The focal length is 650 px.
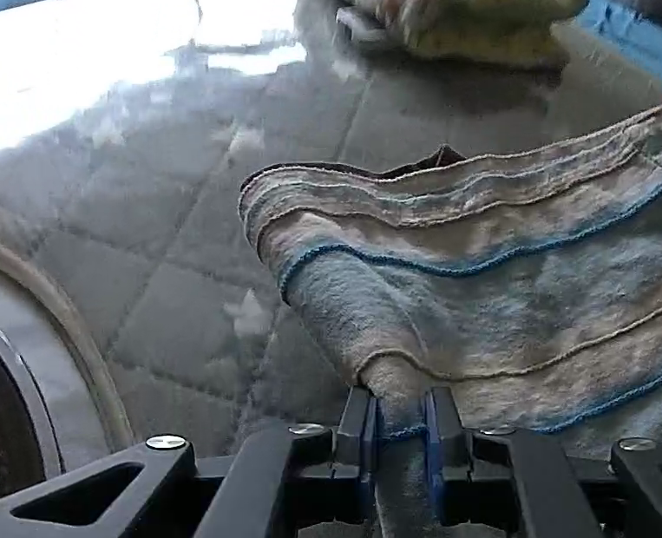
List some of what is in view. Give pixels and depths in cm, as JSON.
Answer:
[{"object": "striped blue-and-beige towel", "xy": [561, 296], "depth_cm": 20.0}, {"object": "quilted star-patterned table cover", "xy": [119, 244], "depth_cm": 27.3}]

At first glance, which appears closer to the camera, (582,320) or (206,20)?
(582,320)

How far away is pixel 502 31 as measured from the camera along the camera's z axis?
1.394 ft

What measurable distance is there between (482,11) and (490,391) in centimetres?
31.9

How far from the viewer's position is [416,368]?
167 mm

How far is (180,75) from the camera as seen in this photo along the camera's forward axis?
38.0 centimetres

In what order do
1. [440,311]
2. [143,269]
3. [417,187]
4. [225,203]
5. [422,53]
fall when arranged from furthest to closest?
[422,53]
[225,203]
[143,269]
[417,187]
[440,311]

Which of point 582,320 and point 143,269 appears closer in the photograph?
point 582,320

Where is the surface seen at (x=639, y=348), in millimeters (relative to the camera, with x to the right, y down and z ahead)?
(96, 26, 185)

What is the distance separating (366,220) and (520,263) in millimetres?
53

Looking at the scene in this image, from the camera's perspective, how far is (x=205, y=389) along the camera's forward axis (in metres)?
0.229

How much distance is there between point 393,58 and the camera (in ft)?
1.399

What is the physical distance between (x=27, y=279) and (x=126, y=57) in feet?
0.637

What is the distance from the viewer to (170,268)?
0.266 m

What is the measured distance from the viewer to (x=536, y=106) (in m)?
0.408

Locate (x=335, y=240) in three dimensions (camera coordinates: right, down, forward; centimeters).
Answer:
(0.1, -0.9, 19.9)

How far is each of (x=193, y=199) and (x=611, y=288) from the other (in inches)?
7.51

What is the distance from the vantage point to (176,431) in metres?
0.216
